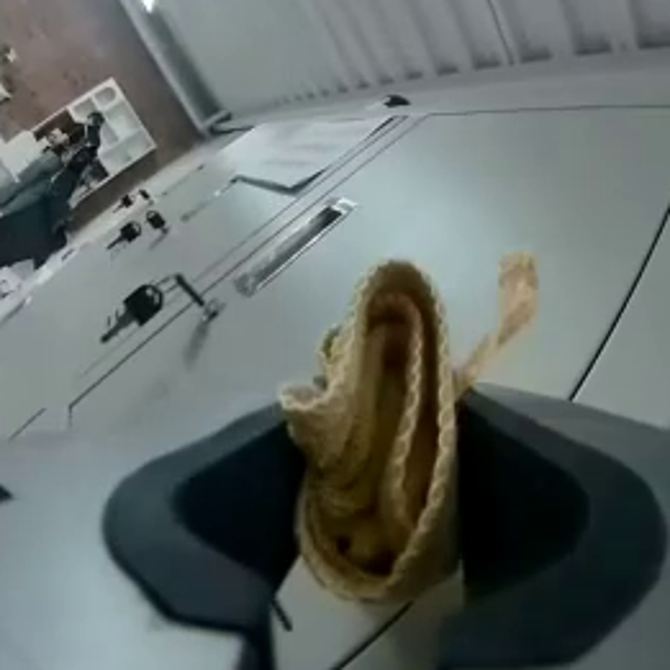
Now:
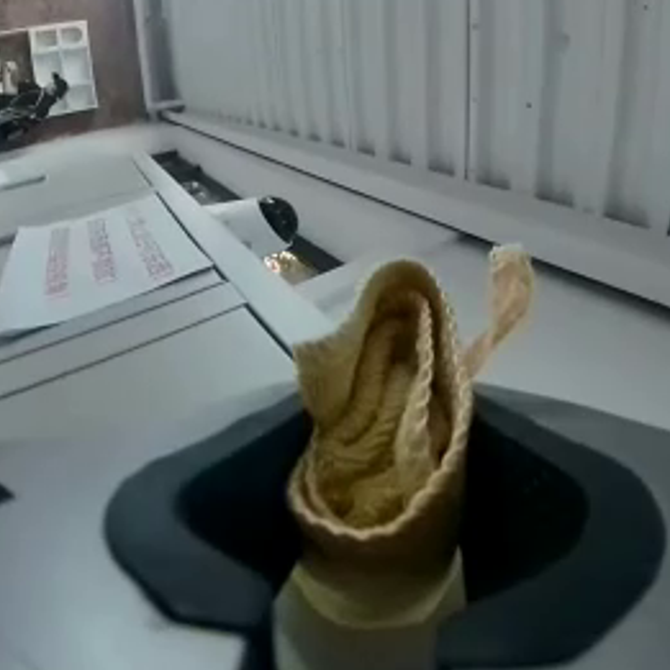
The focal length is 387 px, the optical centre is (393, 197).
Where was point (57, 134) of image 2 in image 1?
[132, 184]
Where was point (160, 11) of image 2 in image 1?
[173, 40]
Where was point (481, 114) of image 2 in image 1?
[503, 2]
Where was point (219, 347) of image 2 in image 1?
[428, 126]
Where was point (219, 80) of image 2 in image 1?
[253, 76]
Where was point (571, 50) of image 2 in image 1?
out of view
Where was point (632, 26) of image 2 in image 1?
out of view
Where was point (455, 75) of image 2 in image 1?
out of view
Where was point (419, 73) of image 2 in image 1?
out of view
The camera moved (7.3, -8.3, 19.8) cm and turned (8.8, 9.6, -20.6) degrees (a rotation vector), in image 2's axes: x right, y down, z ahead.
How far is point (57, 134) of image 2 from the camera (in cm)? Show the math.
Same point in image 1: (132, 184)
Lens distortion: too large to triangulate
Depth ≈ 377.7 cm
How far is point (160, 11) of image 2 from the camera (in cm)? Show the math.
Same point in image 1: (173, 40)
Lens distortion: too large to triangulate
Depth ≈ 407.1 cm
